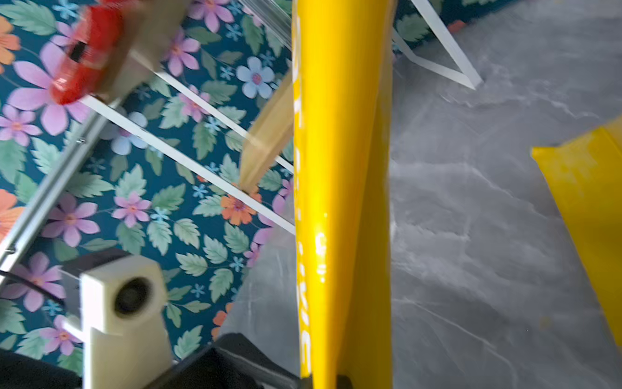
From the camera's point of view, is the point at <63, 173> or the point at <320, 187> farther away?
point at <63, 173>
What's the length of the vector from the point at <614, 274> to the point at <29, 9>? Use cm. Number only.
85.6
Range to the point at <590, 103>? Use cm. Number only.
26.1
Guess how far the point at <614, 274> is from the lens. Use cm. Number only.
17.4
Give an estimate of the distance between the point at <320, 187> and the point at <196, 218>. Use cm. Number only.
70.2
